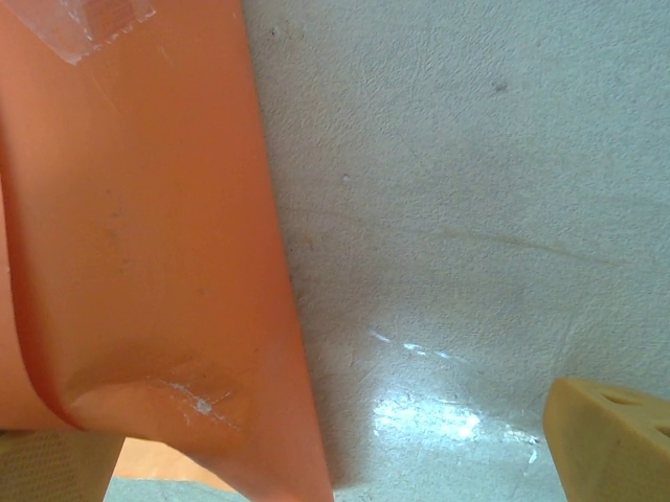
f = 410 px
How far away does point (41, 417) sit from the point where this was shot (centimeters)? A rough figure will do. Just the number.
7
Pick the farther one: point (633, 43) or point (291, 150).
point (291, 150)
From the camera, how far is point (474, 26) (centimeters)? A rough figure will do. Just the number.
9
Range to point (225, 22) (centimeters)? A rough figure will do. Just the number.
10
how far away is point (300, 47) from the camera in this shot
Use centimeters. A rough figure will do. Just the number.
11
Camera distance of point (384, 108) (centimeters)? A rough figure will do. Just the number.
10
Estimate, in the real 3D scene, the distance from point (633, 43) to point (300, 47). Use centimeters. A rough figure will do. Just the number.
8
